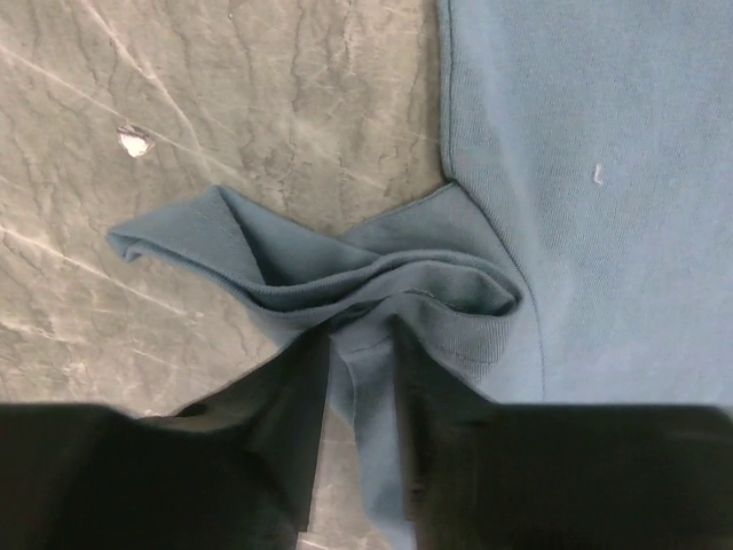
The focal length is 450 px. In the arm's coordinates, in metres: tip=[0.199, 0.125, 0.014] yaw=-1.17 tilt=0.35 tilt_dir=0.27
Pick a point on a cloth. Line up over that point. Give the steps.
Cloth: at (564, 274)
Where the gripper would land: (359, 328)
Error right in the picture ≈ 0.067 m
Error up in the picture ≈ 0.016 m
Picture right, in the arm's axes = (cos(yaw), sin(yaw)) = (cos(-1.17), sin(-1.17)) = (0.390, -0.921)
Picture up, in the arm's axes = (-sin(yaw), cos(yaw)) = (0.921, 0.390)
Move = error right · picture right + error up · picture up = 0.067 · (0.390, -0.921) + 0.016 · (0.921, 0.390) = (0.041, -0.055) m
Target = tip + move = (0.199, 0.125) + (0.041, -0.055) = (0.240, 0.070) m
Length of the move = √(0.041² + (-0.055)²) = 0.069 m
Lined up before the move (within 0.02 m)? 0.069 ≥ 0.02, so no
